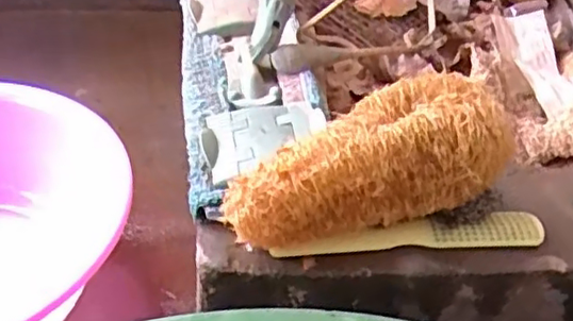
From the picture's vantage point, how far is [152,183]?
2.841 ft

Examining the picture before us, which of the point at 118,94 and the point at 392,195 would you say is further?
the point at 118,94

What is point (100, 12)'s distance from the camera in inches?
47.71

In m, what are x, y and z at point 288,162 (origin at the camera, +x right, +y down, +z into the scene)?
(0.001, 0.001, 0.478)

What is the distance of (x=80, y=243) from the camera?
0.784 m

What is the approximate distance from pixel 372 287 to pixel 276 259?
0.240ft

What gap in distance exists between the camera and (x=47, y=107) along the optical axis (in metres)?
0.783

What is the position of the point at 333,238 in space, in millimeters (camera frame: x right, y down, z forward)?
(34, 57, 502)

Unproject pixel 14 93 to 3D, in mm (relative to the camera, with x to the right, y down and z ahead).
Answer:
(-312, -78, 785)

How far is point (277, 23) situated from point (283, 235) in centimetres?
25.3

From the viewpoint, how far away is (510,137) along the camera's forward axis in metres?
0.488

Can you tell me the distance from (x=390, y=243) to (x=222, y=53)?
0.295 meters

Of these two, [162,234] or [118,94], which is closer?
[162,234]

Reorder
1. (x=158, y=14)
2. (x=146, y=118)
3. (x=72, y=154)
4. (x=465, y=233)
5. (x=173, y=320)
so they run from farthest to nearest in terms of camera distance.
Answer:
(x=158, y=14) > (x=146, y=118) > (x=72, y=154) > (x=465, y=233) > (x=173, y=320)

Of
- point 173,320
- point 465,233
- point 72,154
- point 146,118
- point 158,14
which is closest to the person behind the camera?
point 173,320

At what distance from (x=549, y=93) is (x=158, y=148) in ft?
1.598

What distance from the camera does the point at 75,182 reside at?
797mm

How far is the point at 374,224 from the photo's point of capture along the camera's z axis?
0.494 metres

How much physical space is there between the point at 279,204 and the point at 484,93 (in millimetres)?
171

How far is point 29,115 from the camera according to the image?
2.592ft

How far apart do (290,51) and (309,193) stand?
234 mm

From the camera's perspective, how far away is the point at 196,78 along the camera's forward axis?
67.4 cm
